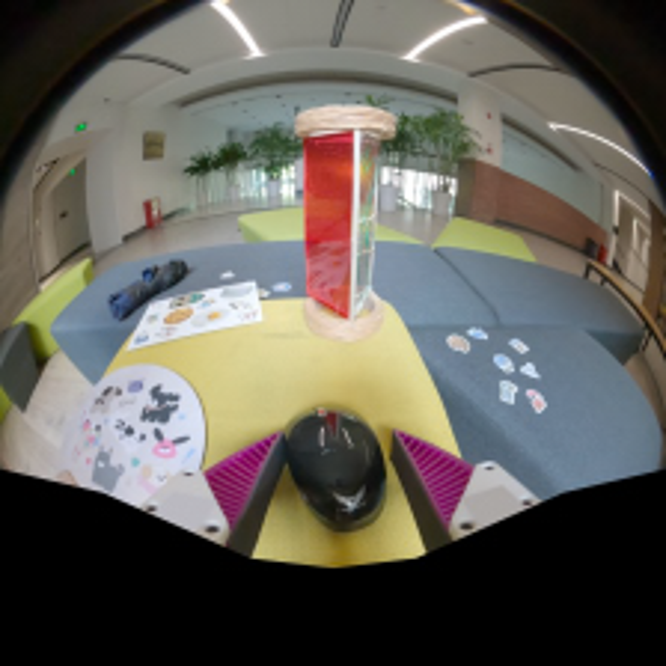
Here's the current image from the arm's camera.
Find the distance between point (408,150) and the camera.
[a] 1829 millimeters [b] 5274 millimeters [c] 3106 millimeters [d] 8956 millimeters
c
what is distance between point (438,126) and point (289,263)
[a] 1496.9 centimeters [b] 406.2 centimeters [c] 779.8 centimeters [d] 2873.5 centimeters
b
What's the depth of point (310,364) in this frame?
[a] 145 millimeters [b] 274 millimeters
b
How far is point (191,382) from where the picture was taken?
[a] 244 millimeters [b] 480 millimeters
a
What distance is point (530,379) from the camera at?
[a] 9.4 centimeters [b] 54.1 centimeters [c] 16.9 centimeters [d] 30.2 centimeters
d
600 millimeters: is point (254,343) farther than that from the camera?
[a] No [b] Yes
a
